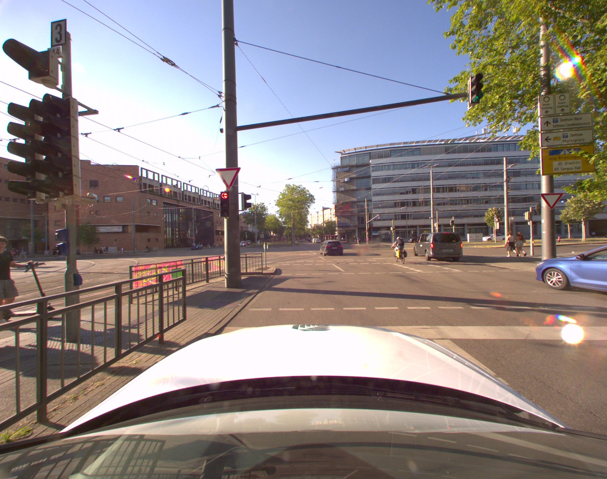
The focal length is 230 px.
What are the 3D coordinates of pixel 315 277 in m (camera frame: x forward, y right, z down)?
(9.19, 0.30, 1.57)

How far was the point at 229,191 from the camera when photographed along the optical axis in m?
7.50

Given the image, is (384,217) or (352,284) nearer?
(352,284)

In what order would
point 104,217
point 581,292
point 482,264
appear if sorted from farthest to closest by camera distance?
point 104,217 > point 482,264 > point 581,292

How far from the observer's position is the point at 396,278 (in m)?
8.64

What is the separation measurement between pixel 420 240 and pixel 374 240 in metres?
46.4

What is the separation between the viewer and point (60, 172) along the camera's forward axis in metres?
3.25

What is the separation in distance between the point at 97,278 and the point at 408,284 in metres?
14.2

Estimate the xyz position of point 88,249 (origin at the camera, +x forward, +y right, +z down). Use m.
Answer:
(51.62, -49.81, 2.50)

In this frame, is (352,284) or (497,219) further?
(497,219)

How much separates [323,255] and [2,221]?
7697 cm

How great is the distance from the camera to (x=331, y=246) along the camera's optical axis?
20.0 m

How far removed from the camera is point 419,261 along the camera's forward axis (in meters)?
14.4

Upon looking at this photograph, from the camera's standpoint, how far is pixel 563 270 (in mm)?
6425

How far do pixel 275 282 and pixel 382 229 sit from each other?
5766cm

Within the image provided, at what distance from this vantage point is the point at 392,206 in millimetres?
59053

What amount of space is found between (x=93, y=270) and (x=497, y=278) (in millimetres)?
21785

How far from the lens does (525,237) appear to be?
15679 mm

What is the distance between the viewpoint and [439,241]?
14075 mm

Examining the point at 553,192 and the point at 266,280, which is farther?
the point at 553,192

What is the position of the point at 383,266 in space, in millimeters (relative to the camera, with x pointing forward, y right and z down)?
(12110, 4022, 1521)

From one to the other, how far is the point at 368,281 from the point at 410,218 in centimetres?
5651

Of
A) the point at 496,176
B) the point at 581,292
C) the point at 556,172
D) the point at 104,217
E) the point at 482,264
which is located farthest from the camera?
the point at 496,176
